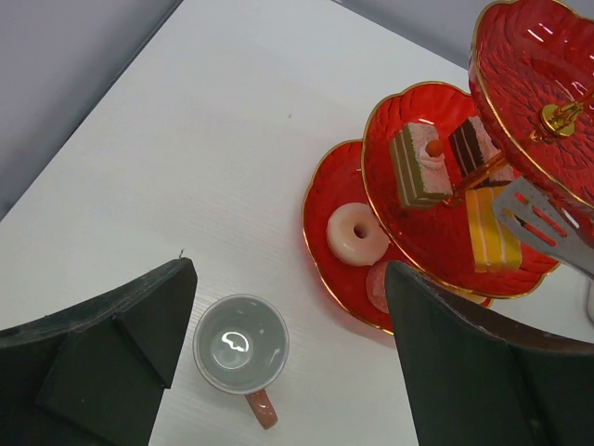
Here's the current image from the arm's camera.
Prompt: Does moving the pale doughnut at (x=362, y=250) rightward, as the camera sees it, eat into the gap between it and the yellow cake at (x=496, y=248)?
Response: yes

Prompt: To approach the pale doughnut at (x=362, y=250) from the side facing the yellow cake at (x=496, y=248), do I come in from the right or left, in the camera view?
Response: right

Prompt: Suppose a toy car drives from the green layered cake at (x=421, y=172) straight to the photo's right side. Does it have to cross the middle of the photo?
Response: no

